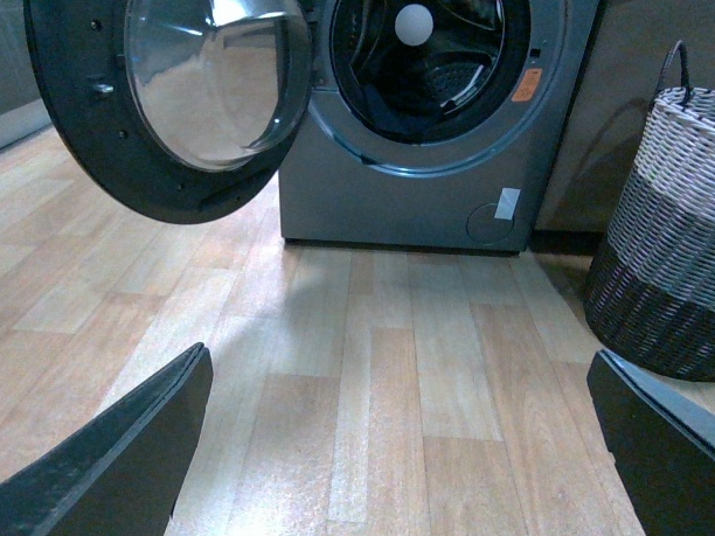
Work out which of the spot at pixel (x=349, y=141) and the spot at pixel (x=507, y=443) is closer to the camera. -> the spot at pixel (x=507, y=443)
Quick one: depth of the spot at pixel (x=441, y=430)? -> 73.4cm
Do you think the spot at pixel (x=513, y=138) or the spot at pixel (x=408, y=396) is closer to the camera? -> the spot at pixel (x=408, y=396)
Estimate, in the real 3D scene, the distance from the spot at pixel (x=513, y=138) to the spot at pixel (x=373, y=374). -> 57.0cm
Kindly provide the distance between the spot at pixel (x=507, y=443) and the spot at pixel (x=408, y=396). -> 17.2cm
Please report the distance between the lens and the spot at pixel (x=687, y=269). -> 77.3cm
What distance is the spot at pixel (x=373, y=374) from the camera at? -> 83.0cm
